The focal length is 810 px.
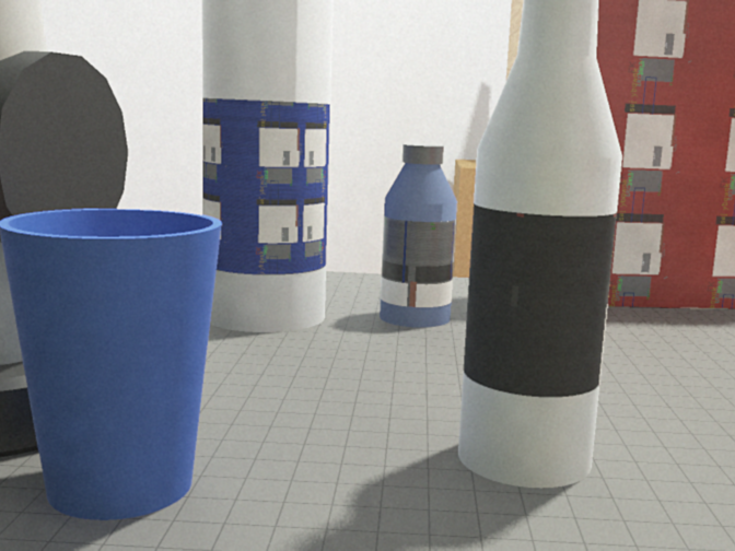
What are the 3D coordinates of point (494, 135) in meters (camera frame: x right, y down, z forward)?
(0.052, -0.057, 0.328)

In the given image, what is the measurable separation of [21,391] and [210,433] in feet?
0.278

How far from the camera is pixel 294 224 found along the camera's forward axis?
0.551 m

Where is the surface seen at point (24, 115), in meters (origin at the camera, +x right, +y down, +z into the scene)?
(-0.138, -0.064, 0.333)

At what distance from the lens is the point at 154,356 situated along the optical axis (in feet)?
0.957

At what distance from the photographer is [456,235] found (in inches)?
110.69

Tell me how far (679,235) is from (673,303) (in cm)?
5.7

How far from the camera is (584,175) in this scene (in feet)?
1.032

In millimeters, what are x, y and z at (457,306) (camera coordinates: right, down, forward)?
(73, 25, 653)

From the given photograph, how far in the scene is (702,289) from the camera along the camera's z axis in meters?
0.672

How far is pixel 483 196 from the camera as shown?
1.095ft

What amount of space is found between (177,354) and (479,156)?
0.145 m

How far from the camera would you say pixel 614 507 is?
1.063 feet

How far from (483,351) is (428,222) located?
0.790ft

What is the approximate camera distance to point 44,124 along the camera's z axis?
0.344m

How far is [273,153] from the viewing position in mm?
536

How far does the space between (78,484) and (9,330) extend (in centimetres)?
9.8

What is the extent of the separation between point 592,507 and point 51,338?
0.215 meters
